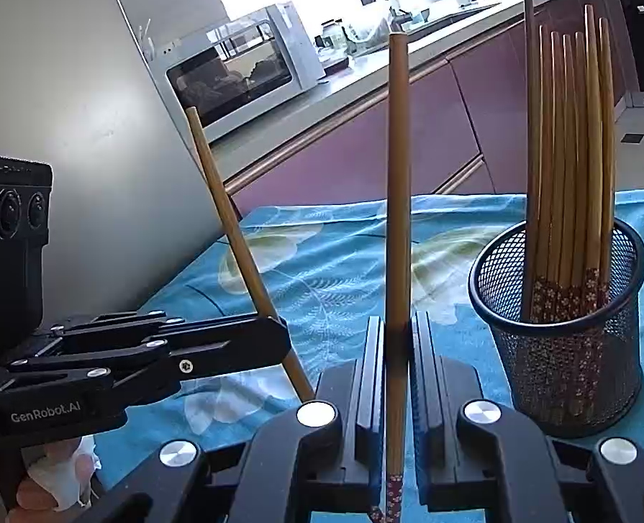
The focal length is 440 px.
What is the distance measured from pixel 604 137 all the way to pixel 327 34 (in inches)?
62.41

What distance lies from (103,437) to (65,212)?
36.1 centimetres

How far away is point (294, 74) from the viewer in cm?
104.1

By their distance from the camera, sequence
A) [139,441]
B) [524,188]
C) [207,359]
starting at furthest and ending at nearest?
[524,188] > [139,441] > [207,359]

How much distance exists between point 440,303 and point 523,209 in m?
0.14

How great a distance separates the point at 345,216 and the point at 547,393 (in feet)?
1.32

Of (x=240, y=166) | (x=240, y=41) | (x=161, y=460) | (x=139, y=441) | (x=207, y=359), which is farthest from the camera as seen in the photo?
(x=240, y=41)

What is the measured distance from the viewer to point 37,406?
0.11 metres

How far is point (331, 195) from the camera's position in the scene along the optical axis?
0.99 meters

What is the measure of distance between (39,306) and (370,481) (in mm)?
203

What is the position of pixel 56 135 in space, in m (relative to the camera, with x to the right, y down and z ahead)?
(-0.421, -0.180, 0.578)

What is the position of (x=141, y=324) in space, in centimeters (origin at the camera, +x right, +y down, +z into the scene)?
(-8.2, 2.9, 18.7)

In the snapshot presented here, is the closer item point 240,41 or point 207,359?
point 207,359

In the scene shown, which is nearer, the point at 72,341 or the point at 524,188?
the point at 72,341

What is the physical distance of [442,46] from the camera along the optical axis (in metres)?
1.10

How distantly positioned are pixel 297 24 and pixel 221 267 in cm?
78.8

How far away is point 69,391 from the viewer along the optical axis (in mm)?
121

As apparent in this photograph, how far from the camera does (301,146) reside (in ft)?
3.06

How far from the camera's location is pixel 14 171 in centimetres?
16.5

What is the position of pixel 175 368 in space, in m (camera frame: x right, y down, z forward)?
(-0.054, 0.039, 0.153)

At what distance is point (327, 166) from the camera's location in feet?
3.20

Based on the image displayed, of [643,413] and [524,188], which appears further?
[524,188]

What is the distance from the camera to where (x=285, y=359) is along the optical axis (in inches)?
6.84
